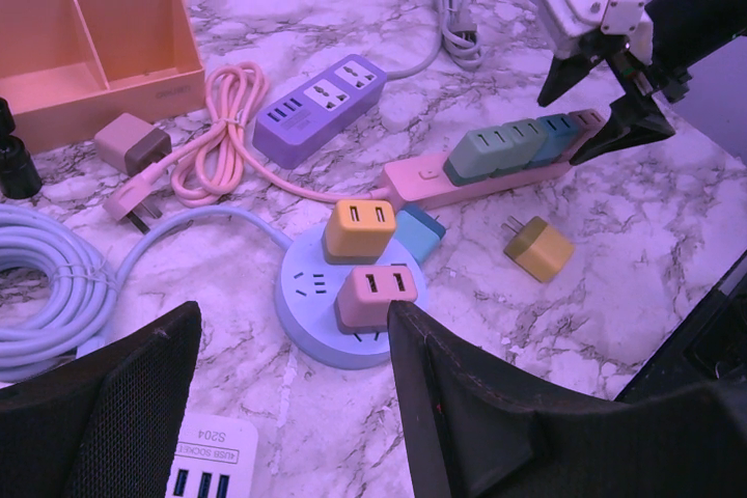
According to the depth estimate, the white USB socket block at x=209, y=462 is 240 millimeters from the camera.
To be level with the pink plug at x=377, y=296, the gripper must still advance 69 millimeters.
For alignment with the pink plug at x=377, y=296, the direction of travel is right.
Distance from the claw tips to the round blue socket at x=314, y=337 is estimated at 149 millimeters.
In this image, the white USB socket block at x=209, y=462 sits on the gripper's left.
